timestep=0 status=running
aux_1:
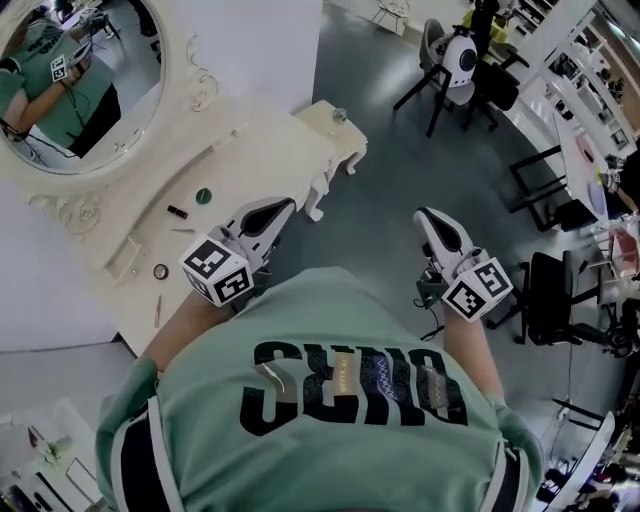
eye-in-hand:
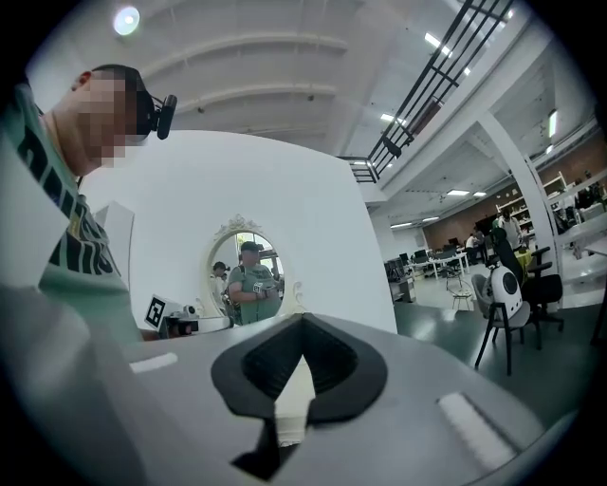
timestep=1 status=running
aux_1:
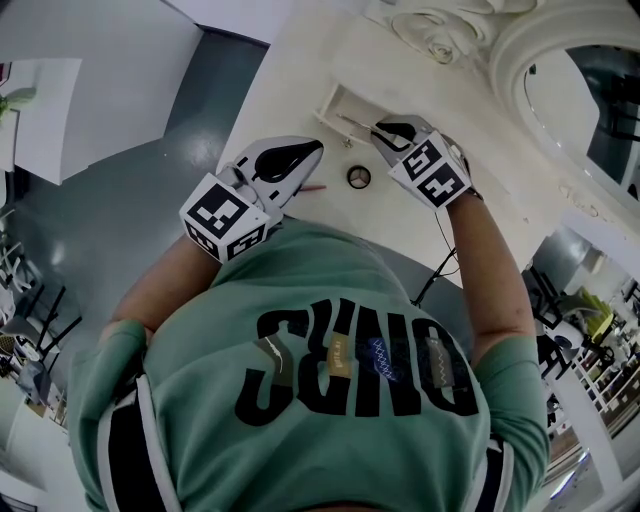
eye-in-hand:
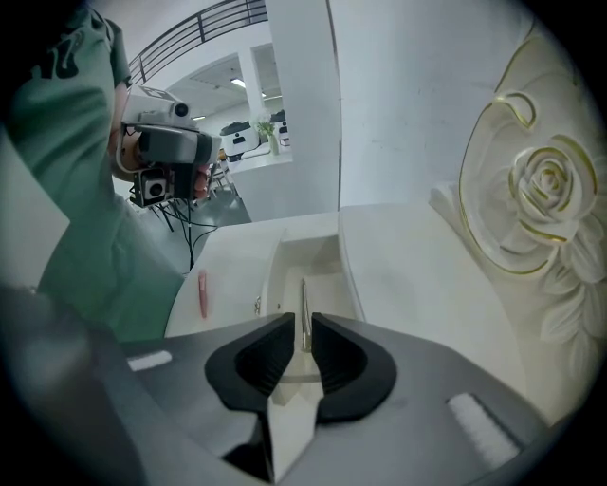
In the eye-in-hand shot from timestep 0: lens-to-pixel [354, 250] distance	3 ft
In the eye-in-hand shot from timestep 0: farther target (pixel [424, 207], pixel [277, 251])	pixel [424, 207]
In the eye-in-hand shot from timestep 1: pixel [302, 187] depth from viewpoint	3 ft
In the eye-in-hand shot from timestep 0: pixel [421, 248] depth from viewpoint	16 ft
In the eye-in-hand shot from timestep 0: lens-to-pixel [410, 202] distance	11 ft
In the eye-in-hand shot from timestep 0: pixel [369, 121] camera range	12 ft
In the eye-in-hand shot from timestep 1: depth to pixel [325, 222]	1 ft
